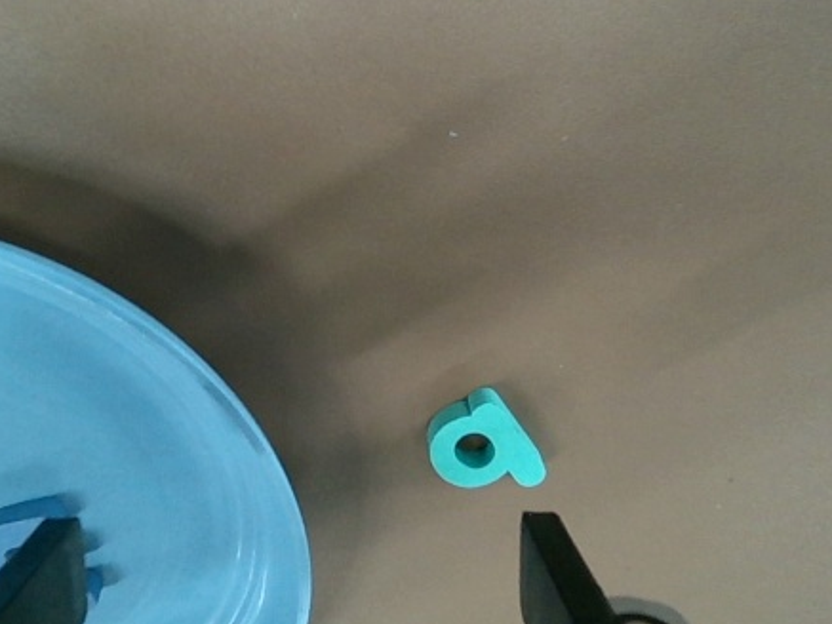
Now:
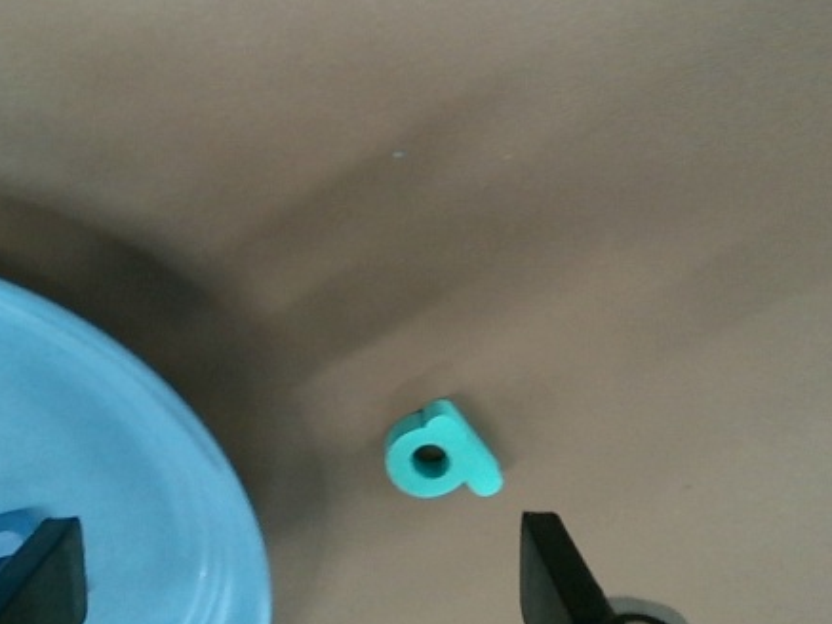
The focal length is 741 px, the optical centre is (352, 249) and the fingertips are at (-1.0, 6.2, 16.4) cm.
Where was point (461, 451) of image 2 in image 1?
[506, 441]
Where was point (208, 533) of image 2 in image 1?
[244, 521]
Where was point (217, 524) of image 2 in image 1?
[254, 512]
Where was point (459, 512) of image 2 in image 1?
[503, 502]
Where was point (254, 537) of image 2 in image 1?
[293, 525]
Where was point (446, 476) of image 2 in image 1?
[490, 466]
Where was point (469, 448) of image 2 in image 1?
[514, 437]
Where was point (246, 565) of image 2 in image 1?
[284, 554]
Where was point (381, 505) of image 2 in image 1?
[423, 493]
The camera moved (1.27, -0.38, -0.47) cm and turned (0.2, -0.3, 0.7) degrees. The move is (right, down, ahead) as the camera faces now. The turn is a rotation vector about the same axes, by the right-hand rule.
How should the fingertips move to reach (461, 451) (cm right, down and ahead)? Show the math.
Same point in image 1: (506, 441)
Lens distortion: small
With the camera's turn undone = (506, 441) rotated by (-0.2, 0.3, -0.7) degrees = (513, 442)
Disparity in x = 513 - 461 = 52 px
Pixels from centre = 513 - 352 = 161 px
Depth = (focal length * move right - pixels from centre * move ahead) / disparity = (741 * 1.27 - 161 * (-0.47)) / 52 = (941.07 - (-75.67)) / 52 = 1016.74 / 52 = 19.6 cm
Right of the camera = (x - centre x) * depth / focal length = (461 - 352) * 19.6 / 741 = 2.9 cm
Down from the camera = (y - centre y) * depth / focal length = (451 - 249) * 19.6 / 741 = 5.3 cm
From the fingertips = (right, down, depth) - fingertips = (2.9, 5.3, 19.6) - (-1.0, 6.2, 16.4) = (3.9, -0.9, 3.2) cm
If I closed now, would that point be between the fingertips? no
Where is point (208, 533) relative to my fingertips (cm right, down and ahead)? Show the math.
Same point in image 1: (244, 521)
Lens distortion: small
With the camera's turn undone = (244, 521) rotated by (-0.2, 0.3, -0.7) degrees = (251, 525)
Disparity in x = 251 - 208 = 43 px
Pixels from centre = 251 - 352 = -101 px
Depth = (focal length * move right - pixels from centre * move ahead) / disparity = (741 * 1.27 - (-101) * (-0.47)) / 43 = (941.07 - 47.47) / 43 = 893.6 / 43 = 20.8 cm
Right of the camera = (x - centre x) * depth / focal length = (208 - 352) * 20.8 / 741 = -4.0 cm
Down from the camera = (y - centre y) * depth / focal length = (533 - 249) * 20.8 / 741 = 8.0 cm
From the fingertips = (right, down, depth) - fingertips = (-4.0, 8.0, 20.8) - (-1.0, 6.2, 16.4) = (-3.0, 1.8, 4.4) cm
If I closed now, would that point be between the fingertips? no
